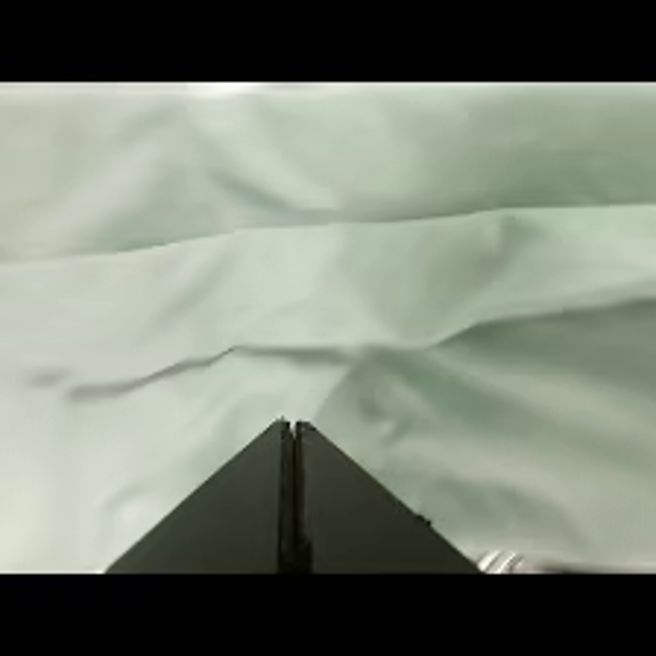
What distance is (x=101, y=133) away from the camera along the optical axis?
227mm

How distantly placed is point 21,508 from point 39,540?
14 millimetres

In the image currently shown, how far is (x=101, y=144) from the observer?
228 millimetres

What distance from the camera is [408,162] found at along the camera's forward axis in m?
0.26

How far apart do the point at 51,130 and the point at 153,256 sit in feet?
0.18

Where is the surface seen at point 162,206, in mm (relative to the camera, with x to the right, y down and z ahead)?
(-51, -47, 250)

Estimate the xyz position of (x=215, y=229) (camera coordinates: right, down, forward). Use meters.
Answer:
(-0.034, -0.041, 0.265)

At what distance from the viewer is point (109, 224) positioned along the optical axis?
9.44 inches

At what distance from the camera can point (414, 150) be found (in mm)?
261

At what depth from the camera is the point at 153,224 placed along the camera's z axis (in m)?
0.25

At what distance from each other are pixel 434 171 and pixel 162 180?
0.10 m

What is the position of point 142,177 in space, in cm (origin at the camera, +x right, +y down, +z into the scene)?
(-5.6, -5.6, 24.1)

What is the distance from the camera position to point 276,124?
26.5 centimetres

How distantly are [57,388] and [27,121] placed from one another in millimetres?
91

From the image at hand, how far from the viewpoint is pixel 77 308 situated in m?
0.24

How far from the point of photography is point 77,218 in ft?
0.76

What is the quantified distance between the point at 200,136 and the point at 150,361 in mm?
84
